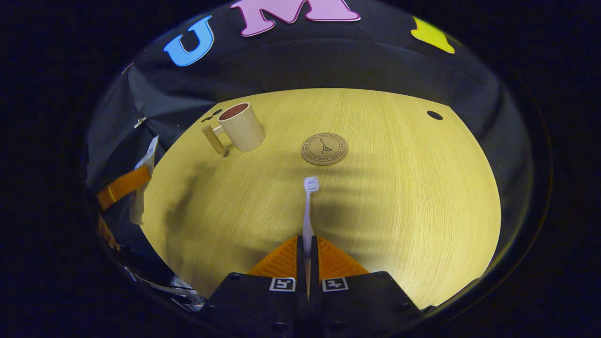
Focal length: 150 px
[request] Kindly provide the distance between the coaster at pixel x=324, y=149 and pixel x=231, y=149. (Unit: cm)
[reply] Around 22.6 cm.
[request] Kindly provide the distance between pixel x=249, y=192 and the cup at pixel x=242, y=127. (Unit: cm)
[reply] Around 14.4 cm.
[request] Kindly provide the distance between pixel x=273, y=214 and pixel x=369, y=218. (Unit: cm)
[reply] Around 14.1 cm.
